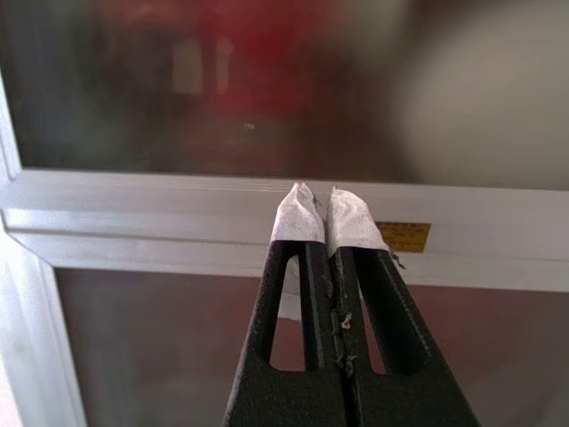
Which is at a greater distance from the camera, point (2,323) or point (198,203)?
Point (2,323)
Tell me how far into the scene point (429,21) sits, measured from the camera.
347mm
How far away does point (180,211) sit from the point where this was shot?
413mm
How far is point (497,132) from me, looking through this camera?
391mm
